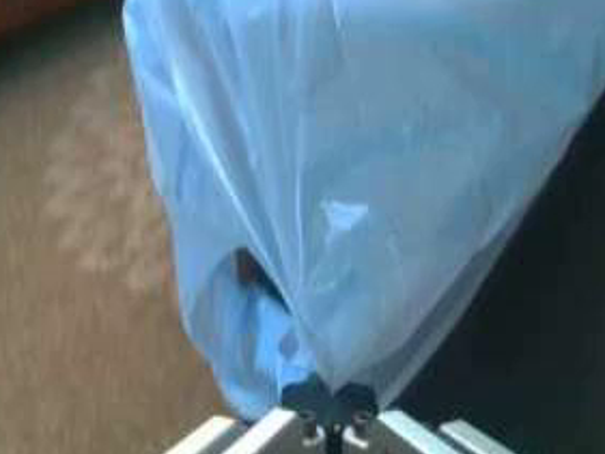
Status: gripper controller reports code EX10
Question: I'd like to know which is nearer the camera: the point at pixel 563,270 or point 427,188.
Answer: Point 427,188.

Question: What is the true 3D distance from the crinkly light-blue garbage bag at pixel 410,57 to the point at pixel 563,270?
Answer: 11.6cm.

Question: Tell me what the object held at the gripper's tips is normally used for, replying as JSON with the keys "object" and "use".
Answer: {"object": "plastic bag", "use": "holding trash or carrying items"}

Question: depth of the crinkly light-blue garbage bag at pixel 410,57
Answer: 18.5cm.

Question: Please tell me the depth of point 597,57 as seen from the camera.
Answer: 21.3cm.

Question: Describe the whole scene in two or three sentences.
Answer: A thin, shiny light-blue plastic bag fills much of the view, and its lower end is at the tips of a gripper. A brown, carpet-like surface with a faint lighter pattern is on the left, and a very dark area is on the right.

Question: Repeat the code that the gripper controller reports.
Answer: EX10

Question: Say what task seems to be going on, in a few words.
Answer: Handling a plastic bag with the gripper

